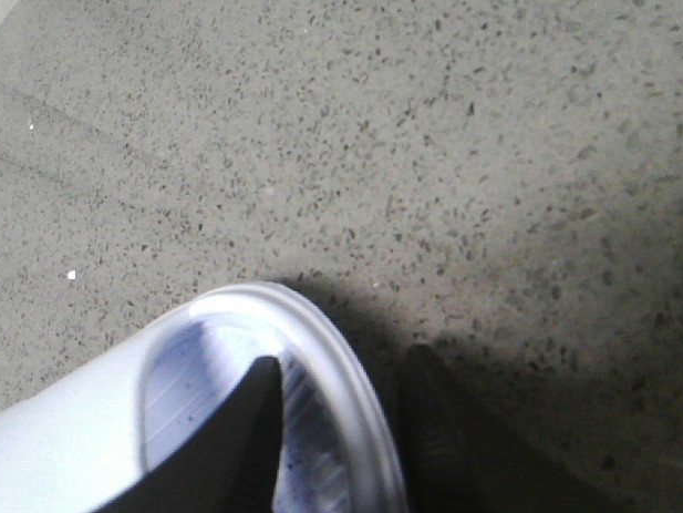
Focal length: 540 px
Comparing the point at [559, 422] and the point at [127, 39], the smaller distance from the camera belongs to the point at [559, 422].
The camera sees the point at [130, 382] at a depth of 128 mm.
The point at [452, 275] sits 131 mm from the camera.
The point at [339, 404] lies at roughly 109 mm from the camera.
